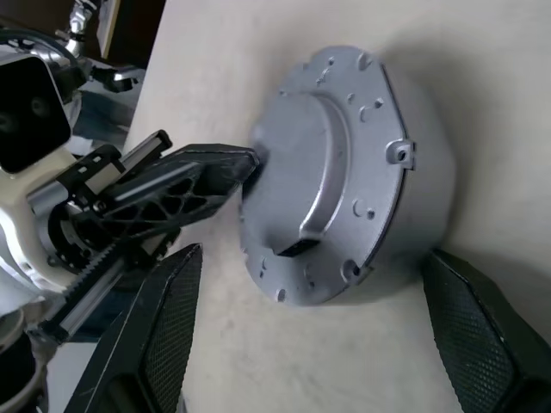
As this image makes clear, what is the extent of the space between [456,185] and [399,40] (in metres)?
0.067

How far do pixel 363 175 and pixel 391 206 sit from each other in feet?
0.039

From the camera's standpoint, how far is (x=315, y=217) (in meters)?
0.098

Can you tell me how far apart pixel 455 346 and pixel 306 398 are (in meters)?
0.082

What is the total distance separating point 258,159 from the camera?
13.1 cm

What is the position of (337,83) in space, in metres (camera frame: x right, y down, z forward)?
(0.021, -0.039, 0.107)

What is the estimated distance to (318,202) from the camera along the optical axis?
0.097 metres

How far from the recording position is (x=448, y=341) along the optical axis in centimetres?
8.0

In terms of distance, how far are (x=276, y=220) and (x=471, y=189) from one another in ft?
0.193

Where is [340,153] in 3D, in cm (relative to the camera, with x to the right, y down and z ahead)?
(1.9, -1.4, 9.3)

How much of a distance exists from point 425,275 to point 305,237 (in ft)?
0.112

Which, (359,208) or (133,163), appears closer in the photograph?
(359,208)

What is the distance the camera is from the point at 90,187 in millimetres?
137

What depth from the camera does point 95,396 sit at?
0.187 ft

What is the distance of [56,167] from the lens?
0.520 ft

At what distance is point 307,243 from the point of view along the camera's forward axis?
103mm

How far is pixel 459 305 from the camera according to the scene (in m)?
0.077

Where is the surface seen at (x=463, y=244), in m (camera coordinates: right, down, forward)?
(0.055, 0.011, 0.096)

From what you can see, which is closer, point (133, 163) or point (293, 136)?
point (293, 136)

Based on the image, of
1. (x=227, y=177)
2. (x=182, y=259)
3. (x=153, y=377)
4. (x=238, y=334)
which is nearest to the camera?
(x=153, y=377)

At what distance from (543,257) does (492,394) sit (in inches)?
1.55

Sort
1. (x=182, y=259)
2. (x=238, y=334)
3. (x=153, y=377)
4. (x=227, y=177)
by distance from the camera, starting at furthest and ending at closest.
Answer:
(x=238, y=334) > (x=227, y=177) > (x=182, y=259) > (x=153, y=377)

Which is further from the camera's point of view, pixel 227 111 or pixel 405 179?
pixel 227 111
